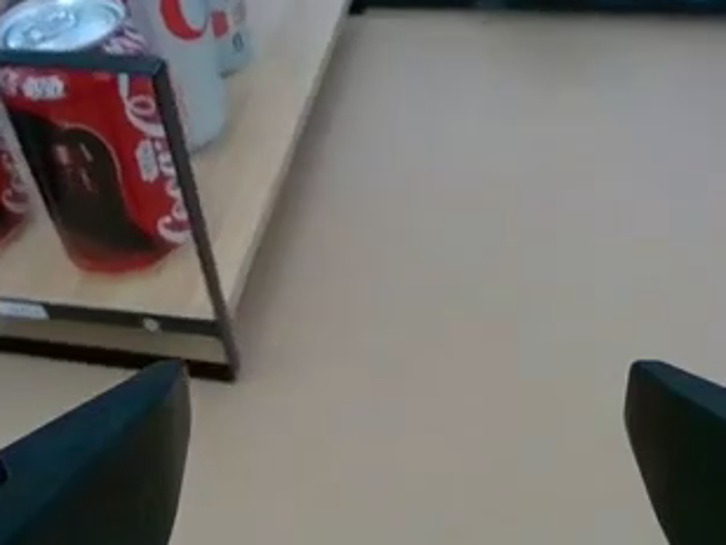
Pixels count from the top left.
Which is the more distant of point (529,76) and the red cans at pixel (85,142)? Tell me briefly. The more distant is point (529,76).
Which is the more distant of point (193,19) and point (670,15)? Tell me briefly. The more distant is point (670,15).
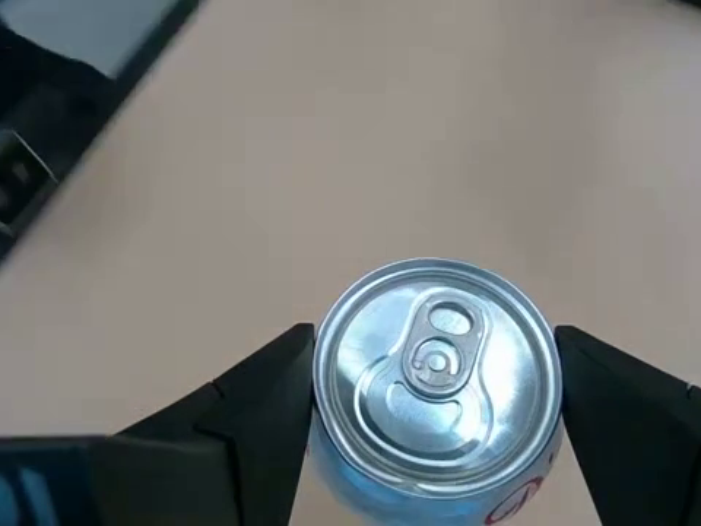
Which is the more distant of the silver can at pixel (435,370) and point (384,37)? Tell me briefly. The more distant is point (384,37).
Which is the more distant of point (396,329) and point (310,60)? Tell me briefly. The more distant is point (310,60).
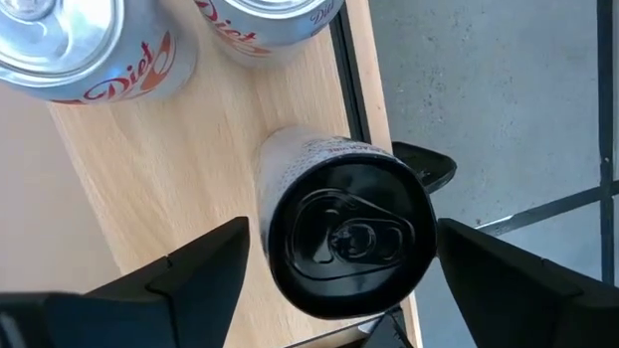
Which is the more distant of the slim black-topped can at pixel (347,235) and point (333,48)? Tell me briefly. The more distant is point (333,48).
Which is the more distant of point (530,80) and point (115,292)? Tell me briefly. The more distant is point (530,80).
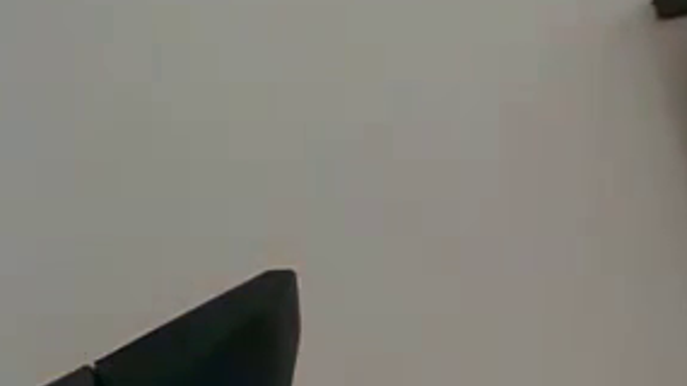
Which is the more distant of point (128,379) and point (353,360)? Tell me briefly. The more distant is point (353,360).
